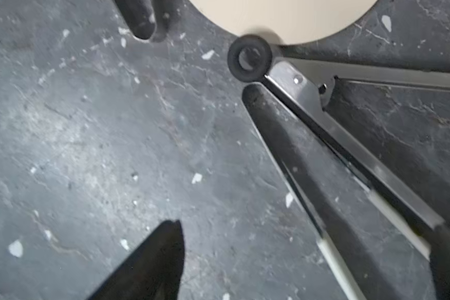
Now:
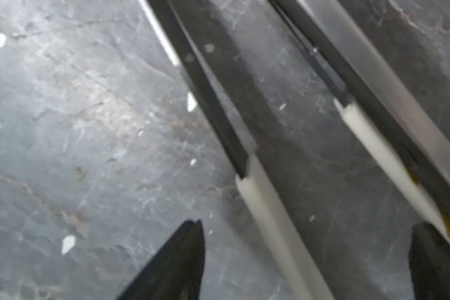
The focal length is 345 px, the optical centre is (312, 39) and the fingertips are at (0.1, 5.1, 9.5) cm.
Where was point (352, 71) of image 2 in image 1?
[370, 173]
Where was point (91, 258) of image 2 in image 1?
out of view
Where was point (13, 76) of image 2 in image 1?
[204, 196]
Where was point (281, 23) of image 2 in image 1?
[329, 151]
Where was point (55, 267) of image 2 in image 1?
out of view
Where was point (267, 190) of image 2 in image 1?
[333, 250]
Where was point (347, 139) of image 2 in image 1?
[378, 217]
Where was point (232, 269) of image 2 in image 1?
out of view
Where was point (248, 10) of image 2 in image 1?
[312, 146]
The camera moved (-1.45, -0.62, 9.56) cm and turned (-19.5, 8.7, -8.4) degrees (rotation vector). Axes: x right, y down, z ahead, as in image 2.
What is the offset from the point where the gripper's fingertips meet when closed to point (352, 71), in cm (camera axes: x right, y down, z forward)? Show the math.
Same point in image 1: (370, 173)
Lens distortion: small
Without the rotation = (370, 173) rotated by (19.5, -8.7, 8.4) degrees = (304, 52)
Disparity in x = 304 - 352 = -48 px
Pixels from centre = 304 - 312 = -8 px
Depth = (focal length × move right - pixels from centre × move ahead) / disparity = (345 × (-1.45) - (-8) × 9.56) / (-48) = (-500.25 - (-76.48)) / (-48) = -423.77 / (-48) = 8.8 cm
Right of the camera = (x - centre x) × depth / focal length = (352 - 312) × 8.8 / 345 = 1.0 cm
Down from the camera = (y - centre y) × depth / focal length = (71 - 39) × 8.8 / 345 = 0.8 cm
From the fingertips = (right, down, depth) - fingertips = (1.0, 0.8, 8.8) - (0.1, 5.1, 9.5) = (0.9, -4.3, -0.7) cm
Would closing now pinch that exact spot? no
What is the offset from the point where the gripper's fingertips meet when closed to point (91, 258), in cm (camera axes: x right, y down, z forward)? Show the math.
Same point in image 1: out of view, so can't triangulate
Depth ≈ 10.4 cm
Right of the camera ≈ -6.7 cm
Down from the camera ≈ 6.1 cm
From the fingertips = (right, down, depth) - fingertips = (-6.7, 6.1, 10.4) - (0.1, 5.1, 9.5) = (-6.8, 1.0, 0.9) cm
Would closing now pinch that exact spot? no
